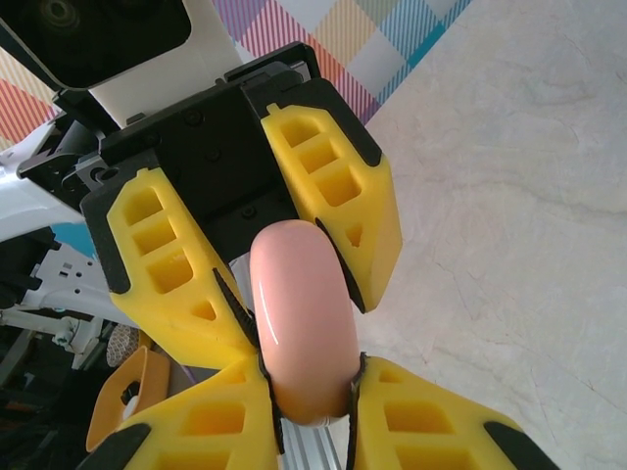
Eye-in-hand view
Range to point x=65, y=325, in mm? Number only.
1267
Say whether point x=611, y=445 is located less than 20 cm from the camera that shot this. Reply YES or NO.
NO
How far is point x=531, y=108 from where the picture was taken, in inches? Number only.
17.7
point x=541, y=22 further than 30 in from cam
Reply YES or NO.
NO
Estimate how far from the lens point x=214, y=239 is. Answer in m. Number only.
0.152
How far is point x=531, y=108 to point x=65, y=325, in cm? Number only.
142.0
